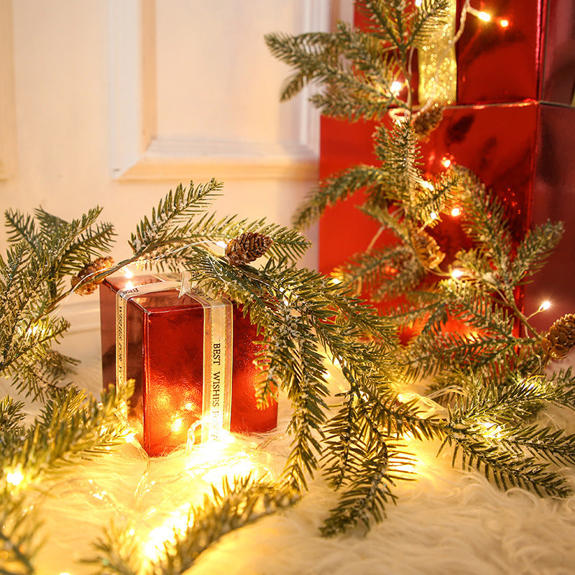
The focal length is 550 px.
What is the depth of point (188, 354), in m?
0.601
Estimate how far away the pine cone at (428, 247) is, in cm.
85.9
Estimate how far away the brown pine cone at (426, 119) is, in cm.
81.5
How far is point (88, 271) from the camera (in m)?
0.637
